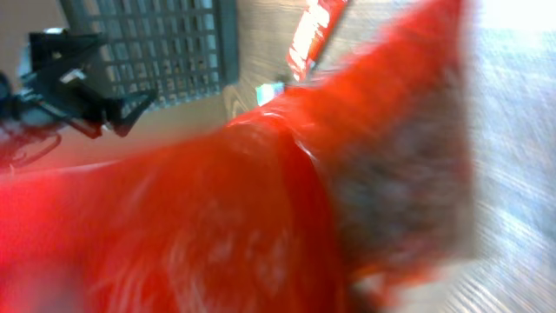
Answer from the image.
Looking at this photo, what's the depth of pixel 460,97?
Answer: ~14.0 centimetres.
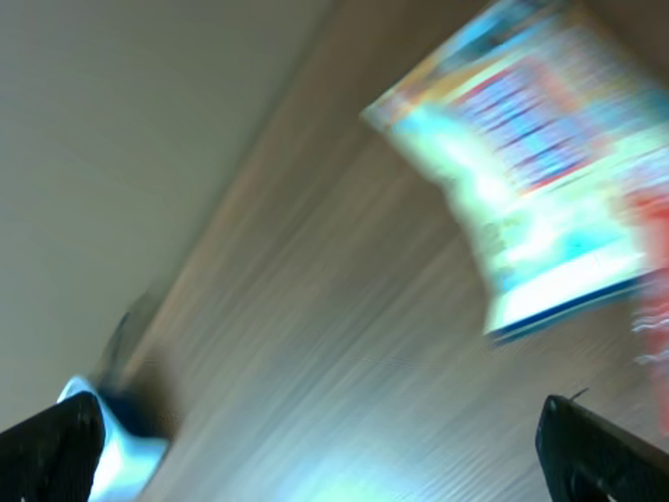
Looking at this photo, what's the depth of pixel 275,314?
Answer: ~43.3 centimetres.
